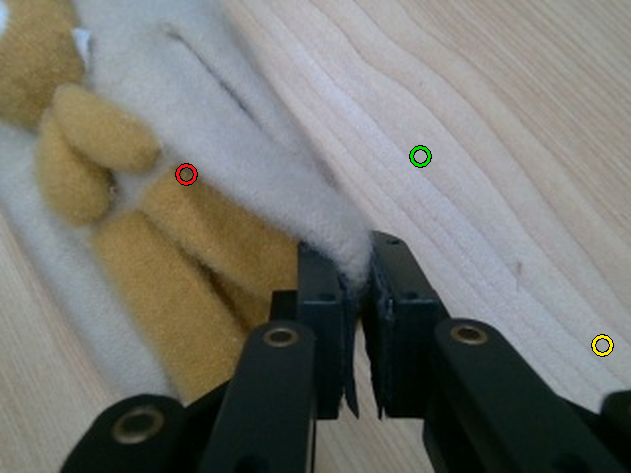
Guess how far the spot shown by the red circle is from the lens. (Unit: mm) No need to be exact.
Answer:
95 millimeters
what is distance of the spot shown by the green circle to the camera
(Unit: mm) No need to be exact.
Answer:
156 millimeters
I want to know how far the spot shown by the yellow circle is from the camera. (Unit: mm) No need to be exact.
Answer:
139 millimeters
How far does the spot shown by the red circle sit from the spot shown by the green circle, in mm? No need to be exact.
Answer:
91 millimeters
